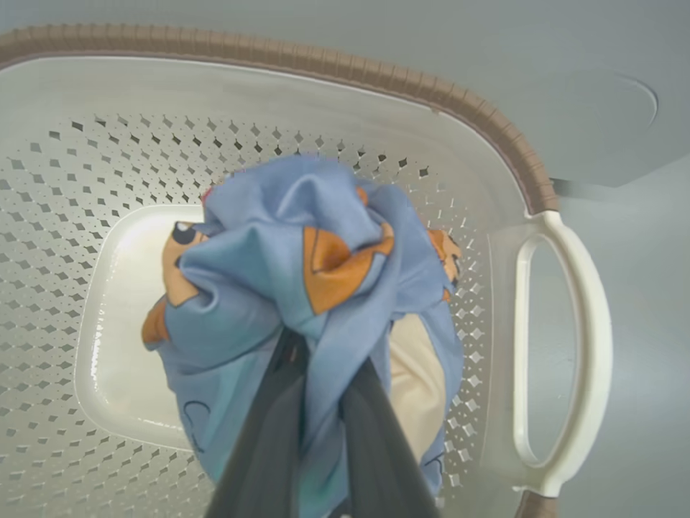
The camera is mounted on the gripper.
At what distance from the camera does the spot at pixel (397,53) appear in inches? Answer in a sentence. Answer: I'd say 8in.
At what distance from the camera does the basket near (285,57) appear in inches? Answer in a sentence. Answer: I'd say 6in.
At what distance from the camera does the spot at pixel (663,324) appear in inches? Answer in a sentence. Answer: I'd say 16in.
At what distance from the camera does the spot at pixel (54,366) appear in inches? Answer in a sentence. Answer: I'd say 8in.
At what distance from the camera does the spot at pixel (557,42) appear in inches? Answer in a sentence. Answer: I'd say 8in.
